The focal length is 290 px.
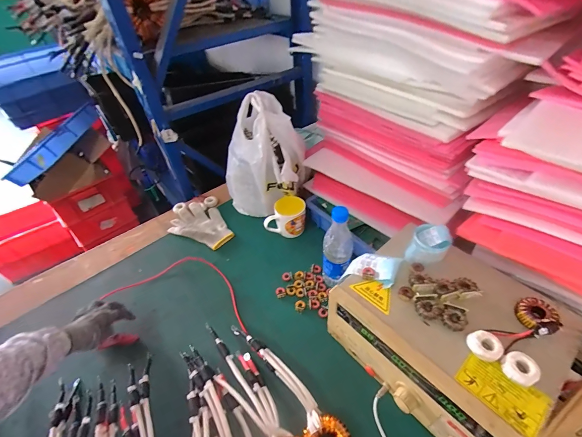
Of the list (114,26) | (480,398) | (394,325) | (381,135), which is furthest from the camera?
(114,26)

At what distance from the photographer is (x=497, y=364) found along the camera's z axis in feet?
1.361

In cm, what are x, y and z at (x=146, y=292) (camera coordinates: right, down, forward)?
(-36.2, 18.6, 73.2)

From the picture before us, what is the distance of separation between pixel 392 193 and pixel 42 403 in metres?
0.867

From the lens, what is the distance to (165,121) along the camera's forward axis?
873mm

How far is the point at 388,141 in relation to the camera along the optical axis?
2.279 feet

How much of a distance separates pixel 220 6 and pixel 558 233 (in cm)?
104.5

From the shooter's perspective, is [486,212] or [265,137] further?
[265,137]

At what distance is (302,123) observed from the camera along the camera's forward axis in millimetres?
1250

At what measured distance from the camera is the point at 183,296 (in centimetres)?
72.0

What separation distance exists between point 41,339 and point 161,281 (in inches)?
12.48

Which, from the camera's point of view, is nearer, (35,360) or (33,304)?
(35,360)

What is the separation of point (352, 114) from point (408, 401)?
24.55 inches

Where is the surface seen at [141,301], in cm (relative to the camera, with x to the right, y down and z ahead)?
(-36.5, 20.2, 71.4)

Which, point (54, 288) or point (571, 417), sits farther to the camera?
point (54, 288)

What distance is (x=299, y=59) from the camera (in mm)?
1079

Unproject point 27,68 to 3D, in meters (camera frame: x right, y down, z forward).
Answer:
(-1.207, -0.687, 1.337)

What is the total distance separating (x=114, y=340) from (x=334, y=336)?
47.7 centimetres

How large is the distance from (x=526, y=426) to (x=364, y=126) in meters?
0.622

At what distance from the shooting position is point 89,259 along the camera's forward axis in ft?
2.692

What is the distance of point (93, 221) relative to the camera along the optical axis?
4.695ft

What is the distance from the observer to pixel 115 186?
1434 mm

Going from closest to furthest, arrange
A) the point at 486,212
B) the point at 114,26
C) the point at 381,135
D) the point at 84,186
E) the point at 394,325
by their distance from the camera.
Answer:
the point at 394,325, the point at 486,212, the point at 381,135, the point at 114,26, the point at 84,186
